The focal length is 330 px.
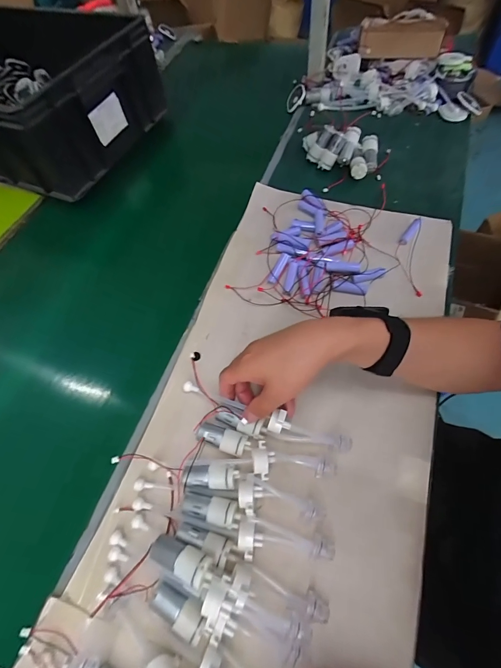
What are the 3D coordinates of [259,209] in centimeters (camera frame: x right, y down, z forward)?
(1.6, -21.9, 58.4)

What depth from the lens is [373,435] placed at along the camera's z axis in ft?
1.333

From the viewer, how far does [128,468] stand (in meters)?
0.390

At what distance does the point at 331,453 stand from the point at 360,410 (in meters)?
0.068

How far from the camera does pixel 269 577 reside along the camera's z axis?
1.099ft

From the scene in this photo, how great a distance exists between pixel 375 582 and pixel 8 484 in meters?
0.560

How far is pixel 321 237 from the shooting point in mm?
526

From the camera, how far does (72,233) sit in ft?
2.336

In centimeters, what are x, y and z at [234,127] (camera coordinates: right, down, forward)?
(-6.9, -86.8, 139.7)

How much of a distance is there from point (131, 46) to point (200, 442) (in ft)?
2.377

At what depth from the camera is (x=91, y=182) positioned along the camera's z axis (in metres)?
0.660

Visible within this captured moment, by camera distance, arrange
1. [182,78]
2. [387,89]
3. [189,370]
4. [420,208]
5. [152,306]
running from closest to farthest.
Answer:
[189,370]
[420,208]
[387,89]
[152,306]
[182,78]

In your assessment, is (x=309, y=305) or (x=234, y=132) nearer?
(x=309, y=305)

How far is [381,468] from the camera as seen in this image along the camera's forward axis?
1.259 ft

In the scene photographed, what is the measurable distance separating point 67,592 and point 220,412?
0.755 ft

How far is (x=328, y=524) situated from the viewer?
35.3 cm

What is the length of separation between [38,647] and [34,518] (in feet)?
0.880

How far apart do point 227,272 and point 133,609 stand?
42.4cm

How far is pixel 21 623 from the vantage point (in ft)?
1.432

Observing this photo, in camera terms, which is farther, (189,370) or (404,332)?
(189,370)

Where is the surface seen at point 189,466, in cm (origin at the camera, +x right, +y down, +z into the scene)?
(-6.9, 14.8, 37.6)

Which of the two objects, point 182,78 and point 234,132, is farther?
point 234,132

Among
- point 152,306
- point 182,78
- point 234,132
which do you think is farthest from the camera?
point 234,132
